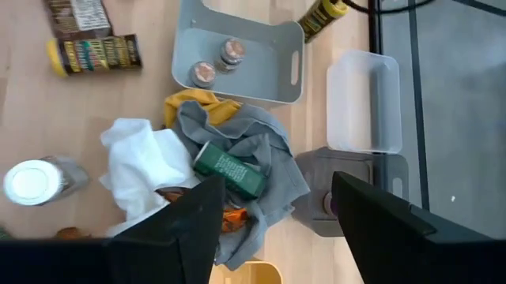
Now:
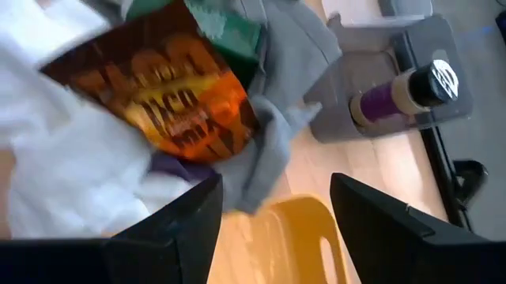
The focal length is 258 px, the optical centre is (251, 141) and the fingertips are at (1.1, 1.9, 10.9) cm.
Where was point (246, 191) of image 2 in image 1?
[233, 255]
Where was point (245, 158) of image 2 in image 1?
[237, 236]
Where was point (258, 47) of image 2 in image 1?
[260, 186]
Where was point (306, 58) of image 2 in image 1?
[287, 191]
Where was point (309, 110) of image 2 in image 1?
[286, 211]
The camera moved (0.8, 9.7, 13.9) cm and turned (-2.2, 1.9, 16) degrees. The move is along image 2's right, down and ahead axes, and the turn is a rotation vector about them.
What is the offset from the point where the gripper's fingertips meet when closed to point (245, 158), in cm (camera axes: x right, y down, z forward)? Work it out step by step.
Same point in image 1: (237, 236)
Lens distortion: small
Without the rotation = (237, 236) rotated by (2.2, -1.9, -16) degrees = (254, 226)
Shift in y = 226 - 158 = 68 px
Pixels from centre = 226 - 141 = 85 px
Depth = (focal length * move down - pixels from centre * move ahead) / shift = (258 * 9.7 - 85 * 13.9) / 68 = (2502.6 - 1181.5) / 68 = 1321.1 / 68 = 19.4 cm
Right of the camera = (x - centre x) * depth / focal length = (245 - 251) * 19.4 / 258 = -0.5 cm
Down from the camera = (y - centre y) * depth / focal length = (158 - 141) * 19.4 / 258 = 1.3 cm
From the fingertips = (right, down, depth) - fingertips = (-0.5, 1.3, 19.4) - (1.1, 1.9, 10.9) = (-1.6, -0.6, 8.5) cm
Between the fingers? no
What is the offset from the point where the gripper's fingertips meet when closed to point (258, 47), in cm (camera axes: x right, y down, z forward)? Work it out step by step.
Same point in image 1: (260, 186)
Lens distortion: small
Without the rotation = (260, 186) rotated by (2.2, -1.9, -16) degrees = (262, 173)
Shift in y = 173 - 47 = 126 px
Pixels from centre = 173 - 141 = 32 px
Depth = (focal length * move down - pixels from centre * move ahead) / shift = (258 * 9.7 - 32 * 13.9) / 126 = (2502.6 - 444.8) / 126 = 2057.8 / 126 = 16.3 cm
Right of the camera = (x - centre x) * depth / focal length = (258 - 251) * 16.3 / 258 = 0.4 cm
Down from the camera = (y - centre y) * depth / focal length = (47 - 141) * 16.3 / 258 = -5.9 cm
From the fingertips = (right, down, depth) - fingertips = (0.4, -5.9, 16.3) - (1.1, 1.9, 10.9) = (-0.7, -7.8, 5.4) cm
Between the fingers? no
